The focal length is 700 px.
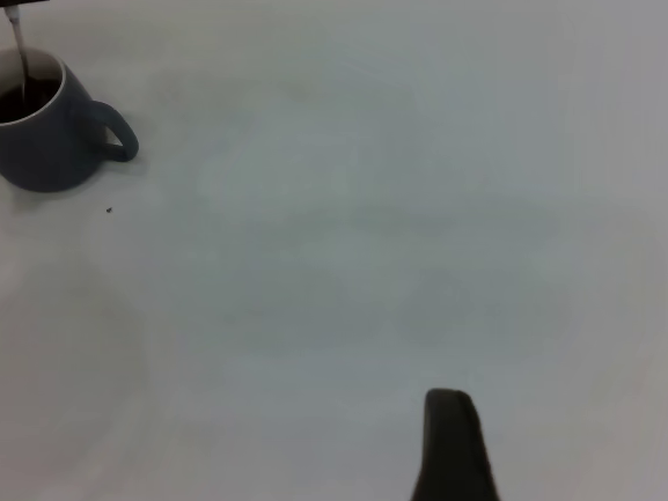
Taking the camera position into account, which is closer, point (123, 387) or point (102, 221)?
point (123, 387)

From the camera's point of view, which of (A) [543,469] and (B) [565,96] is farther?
(B) [565,96]

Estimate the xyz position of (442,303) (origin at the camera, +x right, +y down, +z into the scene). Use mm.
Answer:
(82, 40, 529)

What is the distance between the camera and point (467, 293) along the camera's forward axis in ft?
1.749

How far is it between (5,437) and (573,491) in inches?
15.11

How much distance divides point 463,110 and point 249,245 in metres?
0.225

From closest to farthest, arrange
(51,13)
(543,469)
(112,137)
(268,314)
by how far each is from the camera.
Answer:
(543,469), (268,314), (112,137), (51,13)

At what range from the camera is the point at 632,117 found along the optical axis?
1.998ft

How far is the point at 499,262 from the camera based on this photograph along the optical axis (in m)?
0.545

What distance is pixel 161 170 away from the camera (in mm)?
598

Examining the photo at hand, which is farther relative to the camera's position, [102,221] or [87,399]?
[102,221]

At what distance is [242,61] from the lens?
65.6cm

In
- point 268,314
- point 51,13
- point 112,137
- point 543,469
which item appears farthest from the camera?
point 51,13

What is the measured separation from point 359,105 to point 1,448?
0.390 meters

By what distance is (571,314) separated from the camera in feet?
1.712

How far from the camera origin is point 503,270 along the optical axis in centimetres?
54.1

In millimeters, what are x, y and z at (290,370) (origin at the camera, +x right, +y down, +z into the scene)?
(-32, 87, 507)

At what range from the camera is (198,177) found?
59.4cm

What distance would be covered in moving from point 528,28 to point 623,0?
99 millimetres

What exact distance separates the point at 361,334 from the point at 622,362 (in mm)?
184

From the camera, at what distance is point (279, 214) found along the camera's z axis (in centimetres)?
57.3

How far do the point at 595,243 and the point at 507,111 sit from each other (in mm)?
143

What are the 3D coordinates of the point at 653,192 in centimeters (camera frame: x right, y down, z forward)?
(25.6, -4.7, 57.1)
